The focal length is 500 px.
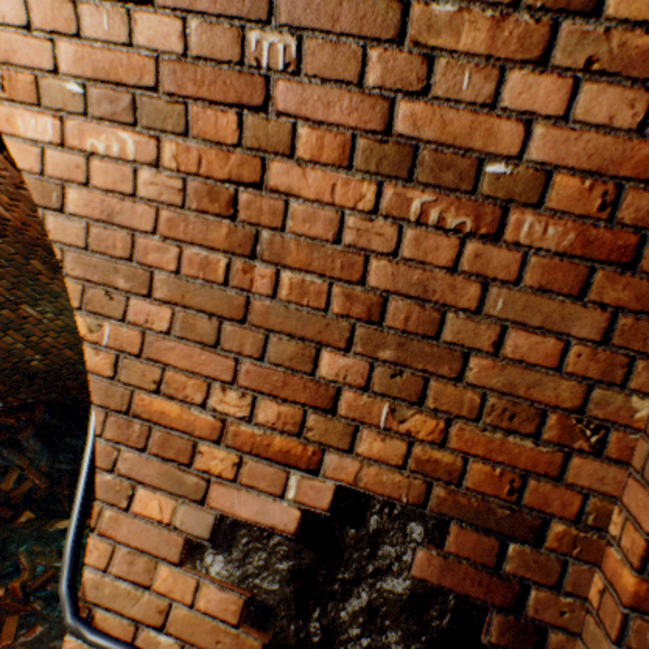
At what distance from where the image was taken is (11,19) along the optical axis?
1.50 meters

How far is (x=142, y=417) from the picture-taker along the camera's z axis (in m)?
1.58

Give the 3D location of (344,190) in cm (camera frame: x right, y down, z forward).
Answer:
(6, -34, 130)

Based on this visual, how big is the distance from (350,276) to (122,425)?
0.86 m

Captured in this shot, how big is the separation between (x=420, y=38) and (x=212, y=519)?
1329 millimetres

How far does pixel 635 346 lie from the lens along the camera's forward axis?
44.4 inches

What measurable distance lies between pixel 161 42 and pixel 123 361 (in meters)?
0.88

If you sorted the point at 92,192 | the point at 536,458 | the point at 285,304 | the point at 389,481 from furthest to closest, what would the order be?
the point at 92,192, the point at 285,304, the point at 389,481, the point at 536,458

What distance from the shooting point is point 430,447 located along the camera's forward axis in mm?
1316

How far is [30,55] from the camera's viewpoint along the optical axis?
4.96 ft

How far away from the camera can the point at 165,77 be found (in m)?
1.39

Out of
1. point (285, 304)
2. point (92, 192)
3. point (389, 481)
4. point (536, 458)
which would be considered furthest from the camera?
point (92, 192)

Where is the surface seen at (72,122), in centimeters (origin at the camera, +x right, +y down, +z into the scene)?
(-70, -56, 153)

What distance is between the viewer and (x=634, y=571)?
3.17ft

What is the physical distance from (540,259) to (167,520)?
4.23 ft

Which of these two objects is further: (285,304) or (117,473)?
(117,473)

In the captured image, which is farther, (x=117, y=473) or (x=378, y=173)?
(x=117, y=473)

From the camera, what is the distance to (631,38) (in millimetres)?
976

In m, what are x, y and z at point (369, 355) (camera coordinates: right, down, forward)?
(0.13, 0.09, 1.36)

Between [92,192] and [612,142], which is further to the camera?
[92,192]

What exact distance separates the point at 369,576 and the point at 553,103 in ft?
4.12

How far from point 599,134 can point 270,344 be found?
97cm

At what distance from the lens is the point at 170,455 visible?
1540mm
